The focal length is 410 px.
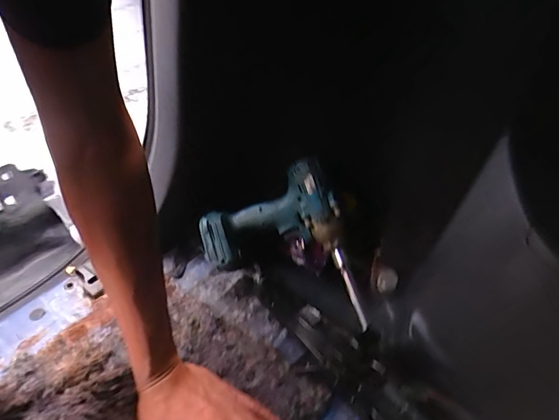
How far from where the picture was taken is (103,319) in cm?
54.9

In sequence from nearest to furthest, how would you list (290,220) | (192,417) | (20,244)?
(192,417) < (290,220) < (20,244)

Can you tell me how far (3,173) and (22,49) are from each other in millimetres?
1108

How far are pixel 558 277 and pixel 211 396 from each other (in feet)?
1.219

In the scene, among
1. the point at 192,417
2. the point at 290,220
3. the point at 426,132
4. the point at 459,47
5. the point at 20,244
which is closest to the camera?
the point at 459,47

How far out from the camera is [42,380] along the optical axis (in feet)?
1.322

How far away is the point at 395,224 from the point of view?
1.375 ft

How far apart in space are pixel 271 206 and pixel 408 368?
28.2 cm

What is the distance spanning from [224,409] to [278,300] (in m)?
0.171

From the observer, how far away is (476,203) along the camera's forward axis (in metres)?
0.437

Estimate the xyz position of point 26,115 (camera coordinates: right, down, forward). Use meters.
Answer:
(-1.098, -0.410, 1.768)

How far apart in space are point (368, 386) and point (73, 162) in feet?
1.280

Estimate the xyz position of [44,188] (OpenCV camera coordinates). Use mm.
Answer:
(-723, -65, 1250)

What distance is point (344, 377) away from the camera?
482 mm

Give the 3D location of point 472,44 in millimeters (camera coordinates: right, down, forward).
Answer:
(110, -94, 232)

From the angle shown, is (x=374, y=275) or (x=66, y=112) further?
(x=374, y=275)

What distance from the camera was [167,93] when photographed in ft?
1.637

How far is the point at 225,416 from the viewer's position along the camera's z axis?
0.429m

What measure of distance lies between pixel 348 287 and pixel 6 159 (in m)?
1.776

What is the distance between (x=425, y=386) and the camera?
52.1 centimetres

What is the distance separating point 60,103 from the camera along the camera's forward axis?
1.085 feet

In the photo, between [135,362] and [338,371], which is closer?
[135,362]

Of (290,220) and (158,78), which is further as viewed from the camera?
(290,220)
